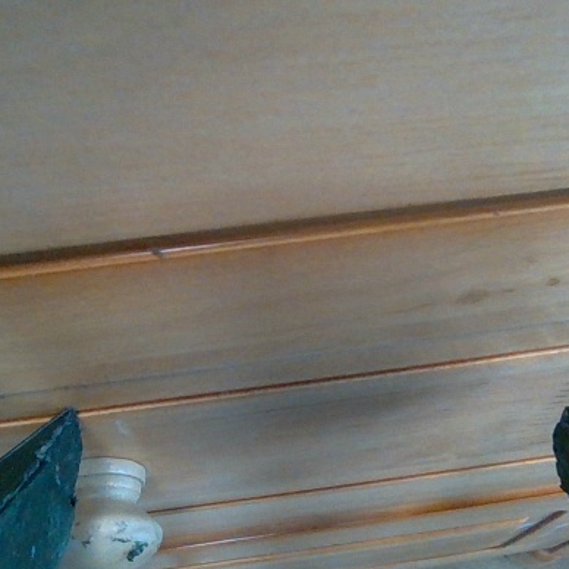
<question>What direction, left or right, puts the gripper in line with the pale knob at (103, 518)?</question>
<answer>Left.</answer>
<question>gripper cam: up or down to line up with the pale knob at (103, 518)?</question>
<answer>Down.</answer>
